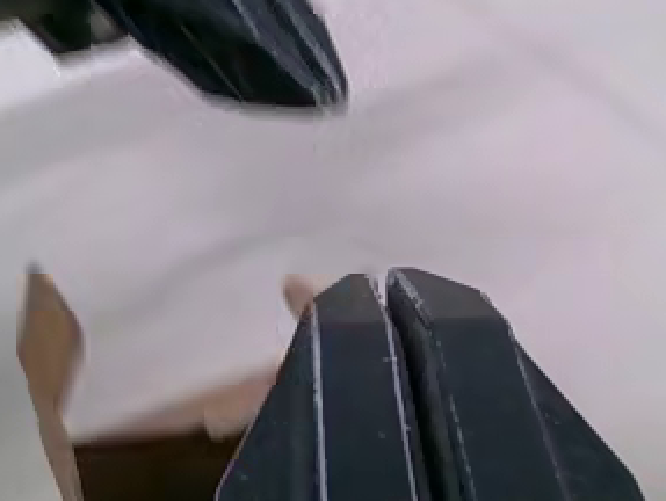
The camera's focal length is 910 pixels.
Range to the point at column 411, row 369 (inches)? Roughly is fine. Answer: Close to 3 inches.
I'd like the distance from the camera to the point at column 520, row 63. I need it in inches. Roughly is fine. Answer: I'd say 17 inches.
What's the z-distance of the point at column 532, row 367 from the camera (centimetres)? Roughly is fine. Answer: It's about 7 centimetres away.
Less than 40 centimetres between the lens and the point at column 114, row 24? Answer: yes
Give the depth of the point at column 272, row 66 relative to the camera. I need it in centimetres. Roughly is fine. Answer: I'd say 17 centimetres.
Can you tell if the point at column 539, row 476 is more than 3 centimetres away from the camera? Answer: yes
